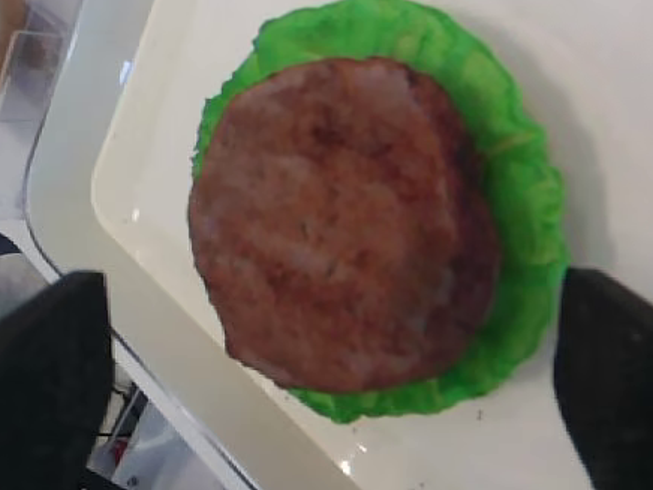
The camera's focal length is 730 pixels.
Find: distance between gripper tips and the patty near 346,246. I need it in cm.
5.1
